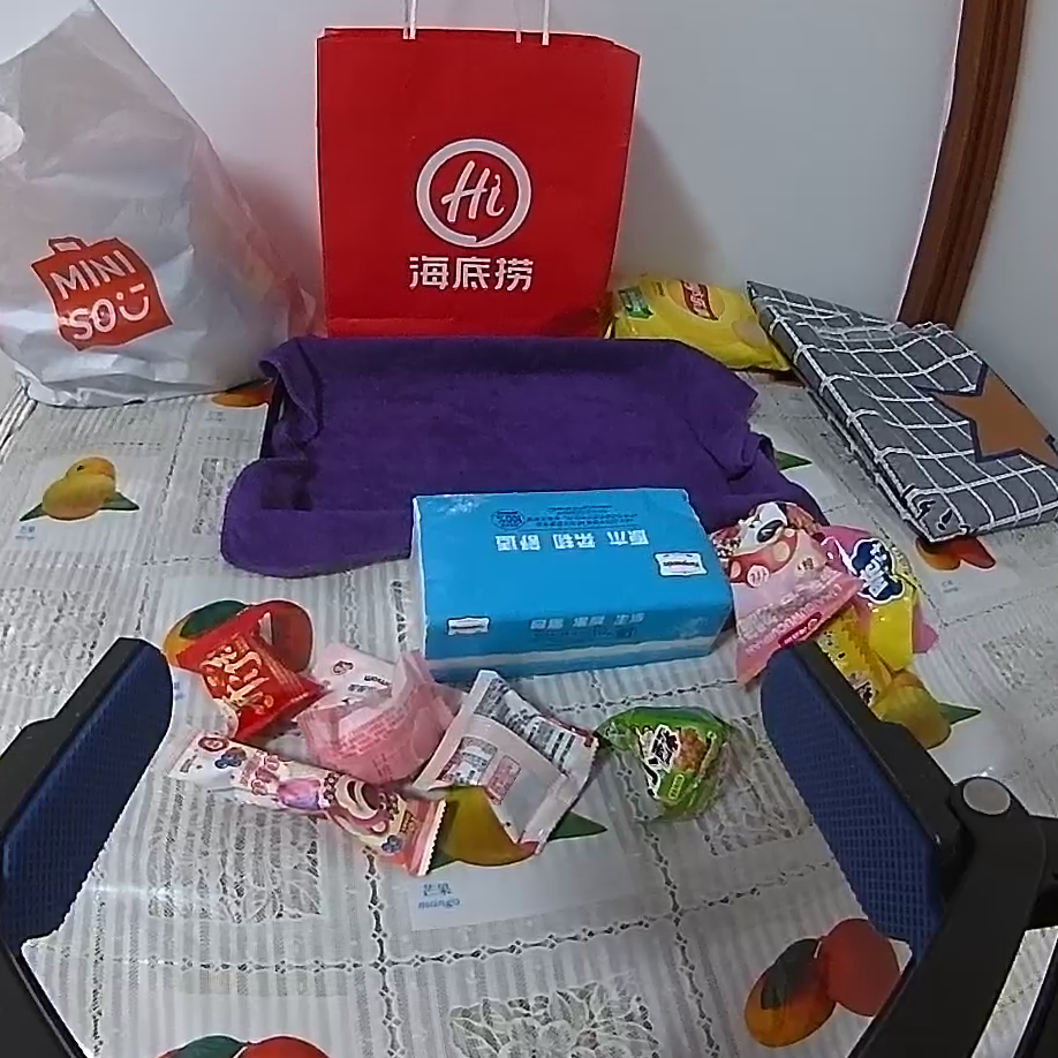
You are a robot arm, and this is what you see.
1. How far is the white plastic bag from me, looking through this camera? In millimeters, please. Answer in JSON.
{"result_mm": 436}
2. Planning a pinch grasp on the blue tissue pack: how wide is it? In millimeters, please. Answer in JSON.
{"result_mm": 93}
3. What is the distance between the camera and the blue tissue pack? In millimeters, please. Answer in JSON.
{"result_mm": 332}
